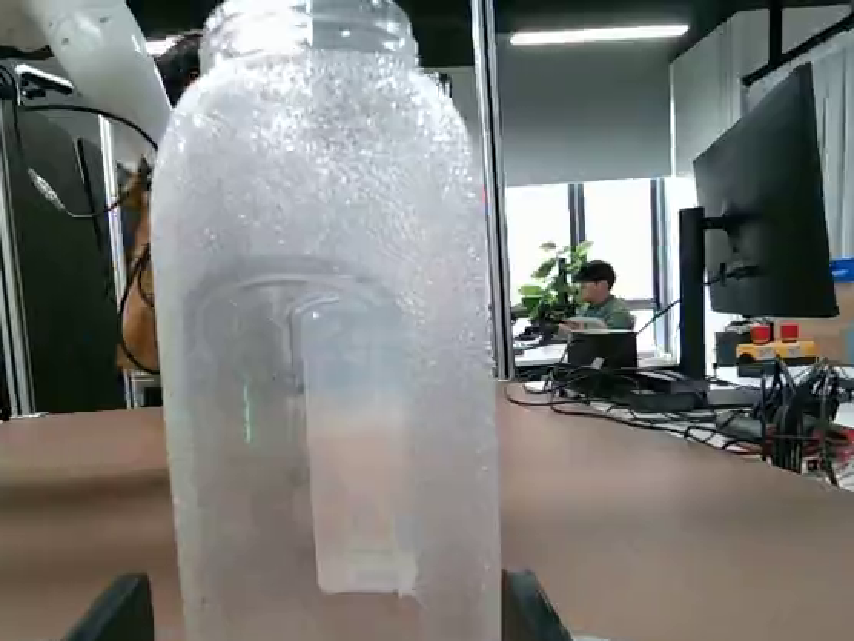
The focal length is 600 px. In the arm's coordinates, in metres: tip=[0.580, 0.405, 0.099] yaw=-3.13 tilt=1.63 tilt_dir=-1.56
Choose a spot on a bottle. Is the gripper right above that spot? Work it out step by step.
Bottle: at (334, 386)
Where the gripper would land: below the picture
Error right in the picture ~ 0.005 m
Error up in the picture ~ -0.020 m (as if seen from straight overhead; perspective puts the point's pixel above the landing spot)
Picture right, in the arm's axes = (cos(yaw), sin(yaw)) = (cos(-3.13), sin(-3.13)) = (-1.000, -0.012)
Picture up, in the arm's axes = (-sin(yaw), cos(yaw)) = (0.012, -1.000)
Move = error right * picture right + error up * picture up = 0.005 * (-1.000, -0.012) + (-0.020) * (0.012, -1.000) = (-0.005, 0.020) m
Goal = tip + move = (0.580, 0.405) + (-0.005, 0.020) = (0.575, 0.425) m
Distance to move = sqrt((-0.005)**2 + 0.020**2) = 0.021 m
Lined up (within 0.02 m)? 0.021 >= 0.02, so no
